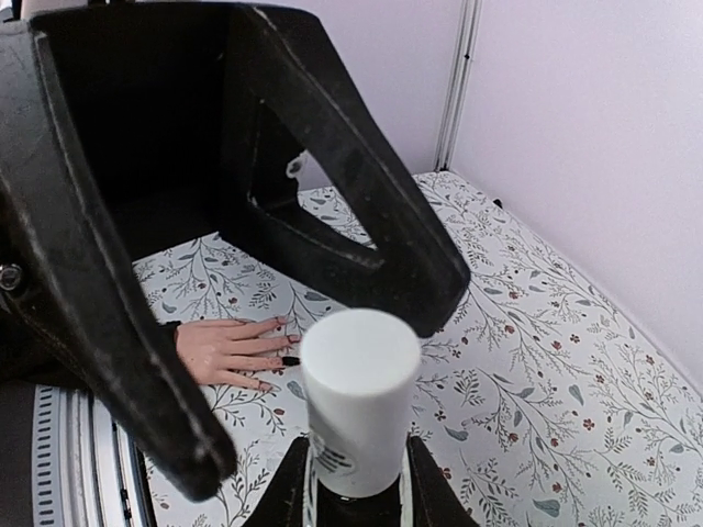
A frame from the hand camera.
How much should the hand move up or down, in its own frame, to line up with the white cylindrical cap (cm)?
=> up: 5.9 cm
